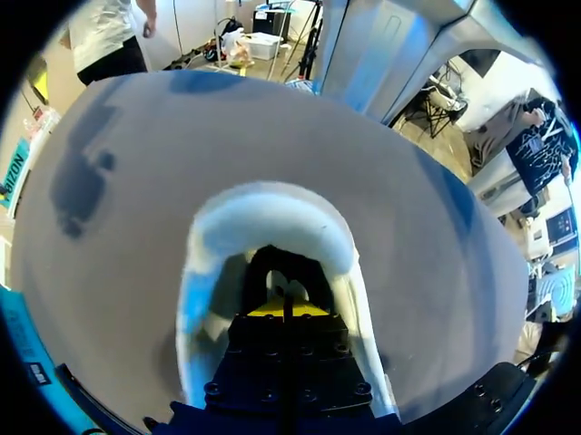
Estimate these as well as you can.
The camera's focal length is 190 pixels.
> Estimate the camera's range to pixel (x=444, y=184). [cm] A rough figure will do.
Approximately 21 cm.
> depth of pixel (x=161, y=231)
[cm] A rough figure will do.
Approximately 15 cm.
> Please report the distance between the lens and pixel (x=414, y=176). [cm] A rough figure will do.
Approximately 21 cm.
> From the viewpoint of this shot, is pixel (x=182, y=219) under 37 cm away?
Yes.
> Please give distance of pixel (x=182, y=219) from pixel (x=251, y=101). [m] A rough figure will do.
Approximately 0.17 m.
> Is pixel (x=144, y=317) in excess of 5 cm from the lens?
Yes.
